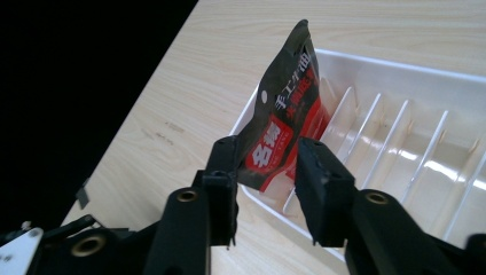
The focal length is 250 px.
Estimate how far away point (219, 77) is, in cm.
39.7
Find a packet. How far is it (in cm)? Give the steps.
Position in the image: (290, 115)
Edge pixels: (251, 187), (316, 58)
Size in the image = √((316 − 251)² + (187 − 58)²) = 144 px
True size ≈ 11.0 cm
Depth = focal length × true size / size in the image = 250 × 11.0 / 144 = 19.1 cm
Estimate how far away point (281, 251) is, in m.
0.258
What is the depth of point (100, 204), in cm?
43.5
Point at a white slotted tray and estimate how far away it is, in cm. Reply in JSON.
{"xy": [429, 105], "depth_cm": 18.8}
